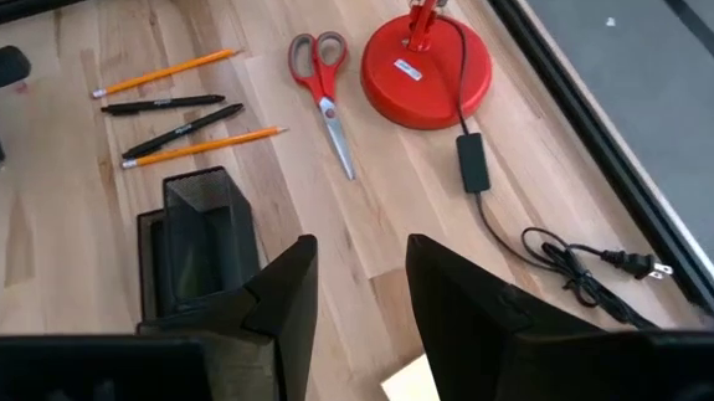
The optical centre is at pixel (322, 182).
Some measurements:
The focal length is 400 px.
1. Find the displacement vector from the gripper fingertips to the red desk lamp, in mm, with components along the camera axes, x right, y down, z forward.
84, -153, 343
2. What is the position of the red-handled scissors relative to the gripper's fingertip point, as x, y, z in mm with camera axes x right, y down, z forward?
-25, -168, 366
